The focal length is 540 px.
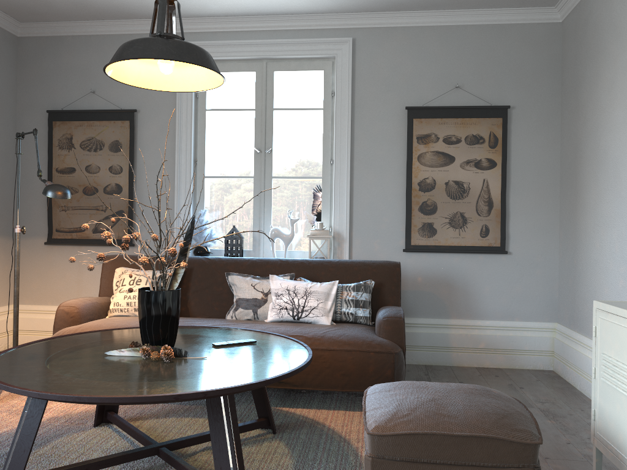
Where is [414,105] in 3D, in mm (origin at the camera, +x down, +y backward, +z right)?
(-991, -4272, 793)

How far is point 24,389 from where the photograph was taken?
5.69ft

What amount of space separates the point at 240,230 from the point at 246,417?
6.19 feet

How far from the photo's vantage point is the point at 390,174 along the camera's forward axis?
4292 millimetres

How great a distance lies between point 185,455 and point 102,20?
363cm

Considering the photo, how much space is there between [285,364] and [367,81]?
2827 mm

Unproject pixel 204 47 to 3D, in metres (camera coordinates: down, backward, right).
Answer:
(-1.51, -4.45, -0.89)

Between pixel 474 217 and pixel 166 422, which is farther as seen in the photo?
pixel 474 217

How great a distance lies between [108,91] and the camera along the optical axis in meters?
4.56

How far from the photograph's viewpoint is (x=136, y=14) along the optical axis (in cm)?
436

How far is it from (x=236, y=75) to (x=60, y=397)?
131 inches

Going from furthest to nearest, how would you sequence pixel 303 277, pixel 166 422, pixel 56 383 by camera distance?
pixel 303 277, pixel 166 422, pixel 56 383

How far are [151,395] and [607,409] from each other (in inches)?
64.7

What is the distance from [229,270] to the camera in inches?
150

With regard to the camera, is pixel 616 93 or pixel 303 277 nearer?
pixel 616 93

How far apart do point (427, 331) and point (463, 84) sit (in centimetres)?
195

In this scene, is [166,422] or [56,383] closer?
[56,383]

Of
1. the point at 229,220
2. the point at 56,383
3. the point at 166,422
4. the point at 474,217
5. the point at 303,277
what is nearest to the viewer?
the point at 56,383

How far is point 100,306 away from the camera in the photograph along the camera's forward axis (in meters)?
3.61

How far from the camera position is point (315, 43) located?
4.34 m

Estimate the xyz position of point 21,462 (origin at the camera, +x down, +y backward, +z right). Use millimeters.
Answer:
(819, -1920, -1031)

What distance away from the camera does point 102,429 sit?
8.80 feet

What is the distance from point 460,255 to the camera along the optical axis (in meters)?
4.23
